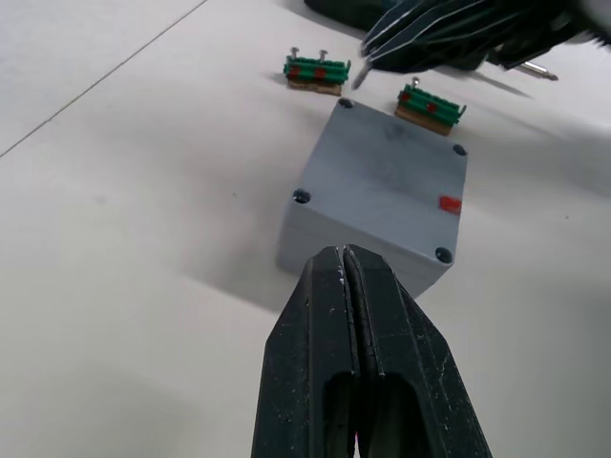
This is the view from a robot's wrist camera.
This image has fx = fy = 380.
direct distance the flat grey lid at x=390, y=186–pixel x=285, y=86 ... 6.4 in.
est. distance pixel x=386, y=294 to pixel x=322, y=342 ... 0.6 in.
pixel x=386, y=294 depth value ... 2.7 in.
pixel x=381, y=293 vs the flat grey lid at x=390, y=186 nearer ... Pixel x=381, y=293.
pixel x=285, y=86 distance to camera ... 11.3 in.
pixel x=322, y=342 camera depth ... 2.4 in.
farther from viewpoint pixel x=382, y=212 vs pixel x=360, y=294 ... Pixel x=382, y=212.
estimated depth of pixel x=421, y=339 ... 2.5 in.
